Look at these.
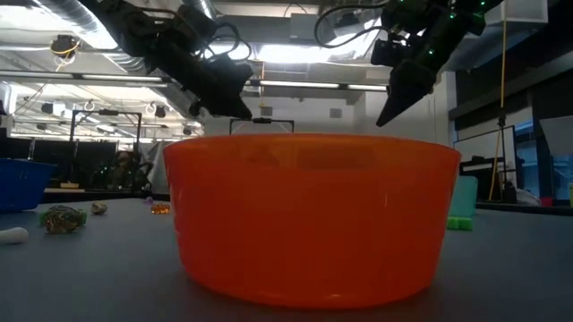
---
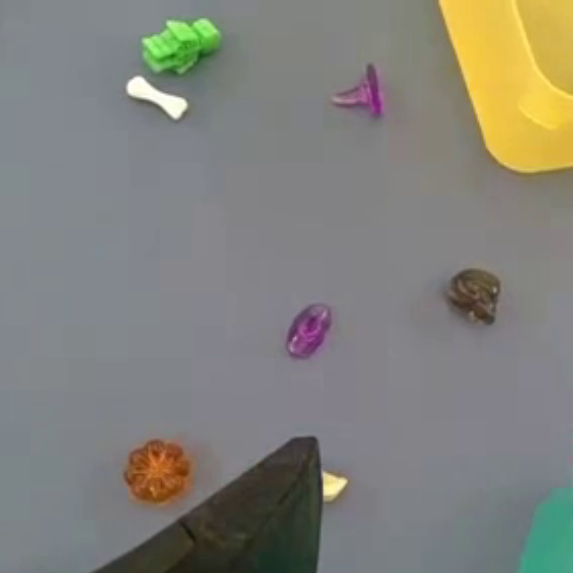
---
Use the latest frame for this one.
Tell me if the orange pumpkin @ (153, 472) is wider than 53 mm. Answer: no
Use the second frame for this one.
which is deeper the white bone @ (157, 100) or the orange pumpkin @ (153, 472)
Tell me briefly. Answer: Probably the white bone.
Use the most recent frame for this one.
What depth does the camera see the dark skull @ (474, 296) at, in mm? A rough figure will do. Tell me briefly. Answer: Around 278 mm.
